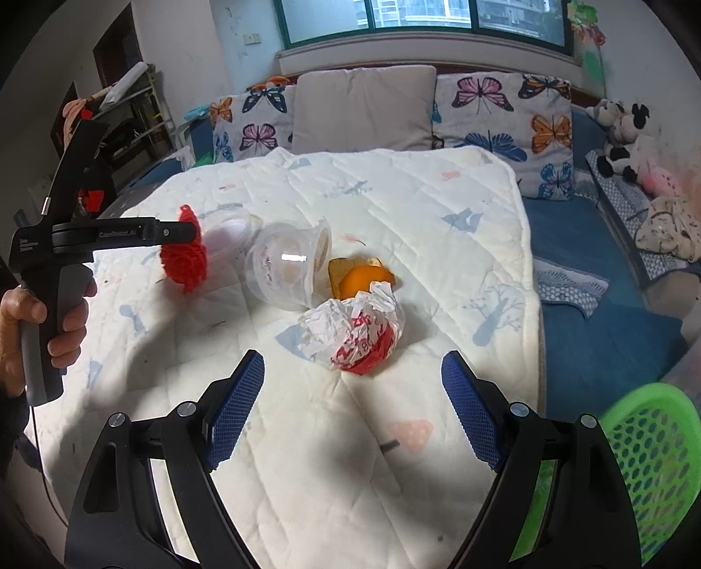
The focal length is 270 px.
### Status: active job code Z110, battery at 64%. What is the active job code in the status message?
Z110

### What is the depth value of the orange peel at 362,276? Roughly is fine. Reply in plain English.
Its depth is about 195 millimeters.

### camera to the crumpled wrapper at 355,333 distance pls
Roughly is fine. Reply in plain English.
Maybe 140 millimeters.

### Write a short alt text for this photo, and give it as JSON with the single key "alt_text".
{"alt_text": "Gripper jaws over a quilted bed with a few pieces of rubbish on it, while a hand holds another gripper at the left"}

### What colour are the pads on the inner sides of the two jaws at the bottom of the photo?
Dark blue

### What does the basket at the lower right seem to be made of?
It seems to be made of plastic.

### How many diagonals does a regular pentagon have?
A regular pentagon has five diagonals.

